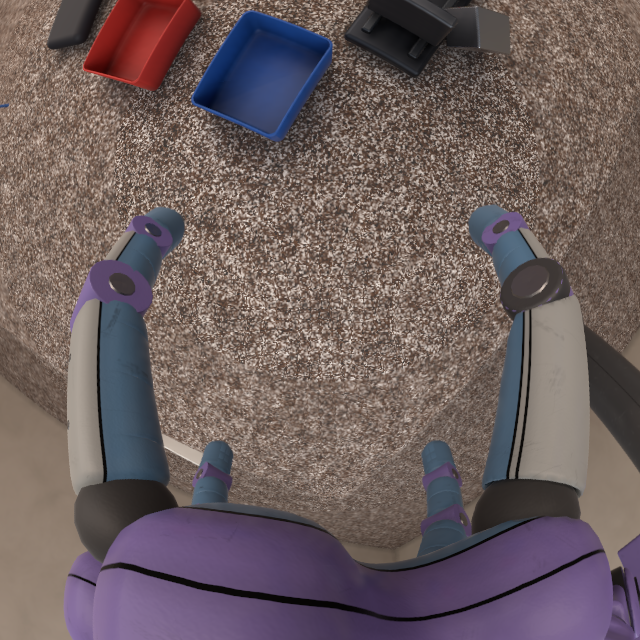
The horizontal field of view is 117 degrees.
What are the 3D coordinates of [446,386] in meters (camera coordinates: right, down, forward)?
(0.211, 0.111, 0.485)

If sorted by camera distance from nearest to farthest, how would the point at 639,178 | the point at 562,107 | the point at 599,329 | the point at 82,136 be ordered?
the point at 562,107 < the point at 82,136 < the point at 639,178 < the point at 599,329

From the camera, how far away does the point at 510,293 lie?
0.256 ft

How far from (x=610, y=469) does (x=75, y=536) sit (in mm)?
3291

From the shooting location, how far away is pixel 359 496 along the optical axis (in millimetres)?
1899

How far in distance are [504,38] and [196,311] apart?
1.797 ft

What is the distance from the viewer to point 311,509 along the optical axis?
1.991 meters

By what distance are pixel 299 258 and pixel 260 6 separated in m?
0.350

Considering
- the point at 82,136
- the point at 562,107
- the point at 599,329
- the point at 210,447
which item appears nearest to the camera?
the point at 210,447

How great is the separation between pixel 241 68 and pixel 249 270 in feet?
0.875

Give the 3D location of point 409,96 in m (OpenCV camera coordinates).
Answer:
(0.108, -0.270, 0.299)

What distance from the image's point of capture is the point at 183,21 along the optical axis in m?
0.225

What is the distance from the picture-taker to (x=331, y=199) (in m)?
0.362

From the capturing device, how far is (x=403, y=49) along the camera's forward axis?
0.251 meters

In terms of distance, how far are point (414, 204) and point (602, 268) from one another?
156.3 centimetres

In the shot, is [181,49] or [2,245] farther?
[2,245]

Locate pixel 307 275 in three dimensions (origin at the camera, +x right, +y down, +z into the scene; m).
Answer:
(-0.016, -0.058, 0.407)

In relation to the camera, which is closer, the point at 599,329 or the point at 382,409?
the point at 382,409

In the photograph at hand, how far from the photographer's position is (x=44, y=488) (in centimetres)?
128.8

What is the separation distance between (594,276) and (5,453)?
12.445 ft

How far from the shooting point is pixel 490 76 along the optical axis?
27.4 cm

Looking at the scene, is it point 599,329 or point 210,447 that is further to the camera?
point 599,329

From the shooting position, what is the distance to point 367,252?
1.282 feet
